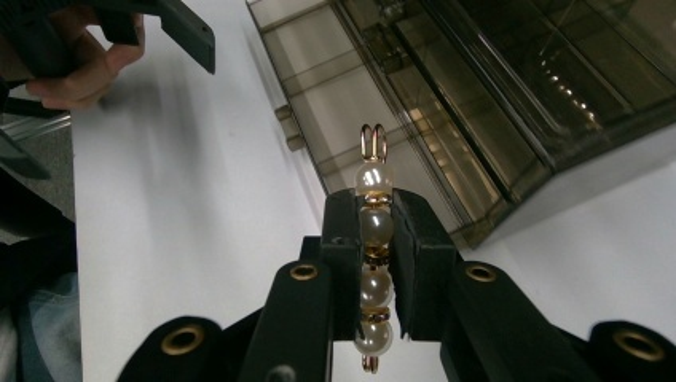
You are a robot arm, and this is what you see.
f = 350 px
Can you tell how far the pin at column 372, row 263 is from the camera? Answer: 8.8 cm
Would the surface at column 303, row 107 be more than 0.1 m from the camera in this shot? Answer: Yes
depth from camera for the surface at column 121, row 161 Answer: 25.9 cm
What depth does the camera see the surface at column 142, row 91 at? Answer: 28.4 cm
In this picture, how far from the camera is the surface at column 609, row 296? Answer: 18.2 cm
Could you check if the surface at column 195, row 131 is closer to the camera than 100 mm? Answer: No
